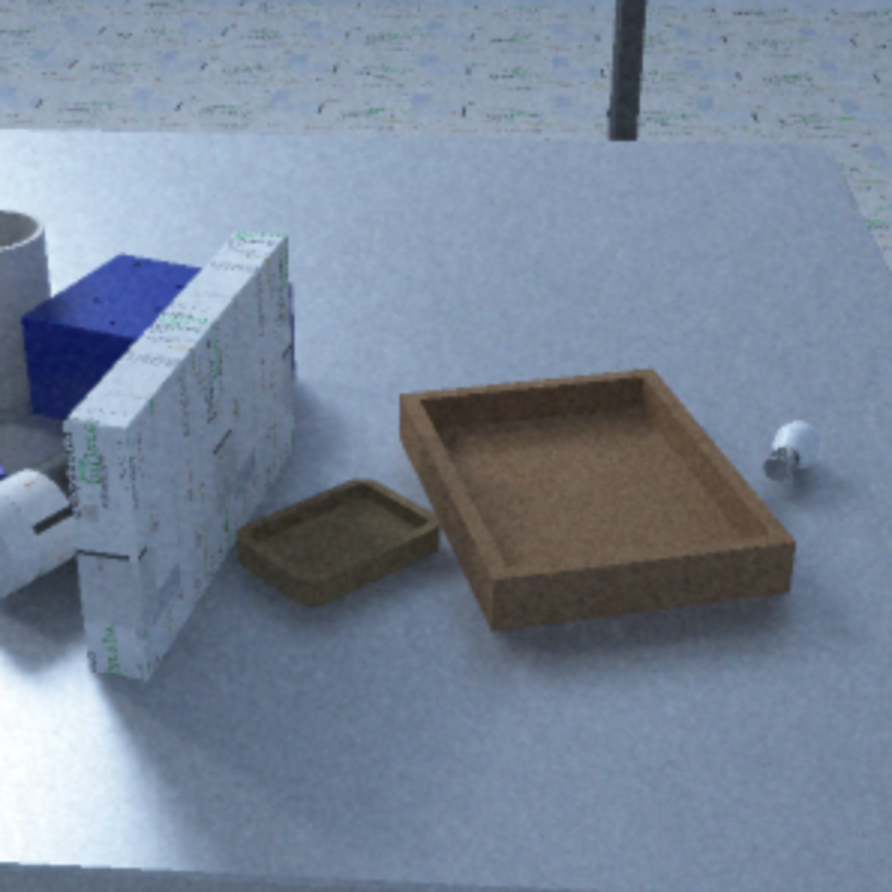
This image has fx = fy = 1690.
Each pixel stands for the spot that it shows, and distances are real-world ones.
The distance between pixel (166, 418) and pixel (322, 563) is 120 mm.
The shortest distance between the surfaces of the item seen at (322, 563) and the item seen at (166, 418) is 5 mm.
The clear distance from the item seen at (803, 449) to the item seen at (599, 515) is 26 mm.
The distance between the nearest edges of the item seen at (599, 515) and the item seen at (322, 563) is 5 mm.
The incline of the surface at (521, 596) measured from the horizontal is 90 degrees.
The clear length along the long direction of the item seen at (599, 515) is 161 mm.
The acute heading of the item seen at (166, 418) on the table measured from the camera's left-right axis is 78 degrees.
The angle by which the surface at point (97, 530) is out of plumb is 0 degrees.
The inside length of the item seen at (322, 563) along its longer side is 71 mm.
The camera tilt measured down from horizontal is 28 degrees.
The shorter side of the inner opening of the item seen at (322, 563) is 49 mm.
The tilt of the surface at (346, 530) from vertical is 90 degrees.
